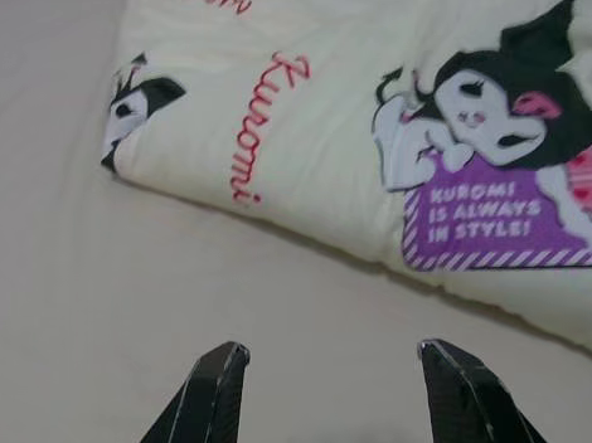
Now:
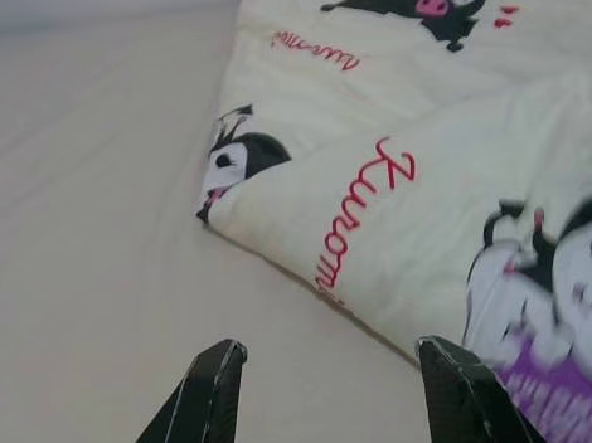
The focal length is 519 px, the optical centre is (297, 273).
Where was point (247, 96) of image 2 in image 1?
[140, 45]
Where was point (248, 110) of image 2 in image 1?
[142, 58]
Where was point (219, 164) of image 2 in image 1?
[120, 113]
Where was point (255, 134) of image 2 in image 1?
[151, 80]
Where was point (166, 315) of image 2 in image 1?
[82, 267]
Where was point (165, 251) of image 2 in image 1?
[75, 207]
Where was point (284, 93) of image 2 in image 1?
[179, 40]
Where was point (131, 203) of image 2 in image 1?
[35, 165]
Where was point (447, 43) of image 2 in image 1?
out of view
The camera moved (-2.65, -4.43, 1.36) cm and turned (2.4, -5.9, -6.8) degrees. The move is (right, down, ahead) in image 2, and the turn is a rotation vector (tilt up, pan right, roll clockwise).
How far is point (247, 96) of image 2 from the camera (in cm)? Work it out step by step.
In image 1: (140, 45)
Lens distortion: small
With the camera's turn undone = (140, 45) rotated by (-2.4, 5.9, 6.8) degrees = (224, 62)
Shift in y = 62 − 96 = -34 px
Pixels from centre = 62 − 273 = -211 px
Depth = (focal length × move down − pixels from centre × move ahead) / shift = (519 × (-4.43) − (-211) × 1.36) / (-34) = (-2299.17 − (-286.96)) / (-34) = -2012.21 / (-34) = 59.2 cm
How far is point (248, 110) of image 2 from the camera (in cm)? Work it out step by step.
In image 1: (142, 58)
Lens distortion: small
With the camera's turn undone = (142, 58) rotated by (-2.4, 5.9, 6.8) degrees = (225, 74)
Shift in y = 74 − 110 = -36 px
Pixels from centre = 74 − 273 = -199 px
Depth = (focal length × move down − pixels from centre × move ahead) / shift = (519 × (-4.43) − (-199) × 1.36) / (-36) = (-2299.17 − (-270.64)) / (-36) = -2028.53 / (-36) = 56.3 cm
